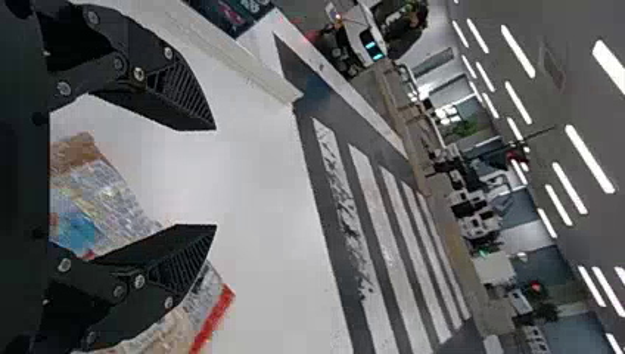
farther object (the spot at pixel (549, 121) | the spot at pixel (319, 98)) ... The spot at pixel (549, 121).
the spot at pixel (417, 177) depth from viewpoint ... 6.39 metres.
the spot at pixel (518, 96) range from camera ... 7.66 metres.
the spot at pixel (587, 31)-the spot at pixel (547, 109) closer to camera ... The spot at pixel (587, 31).
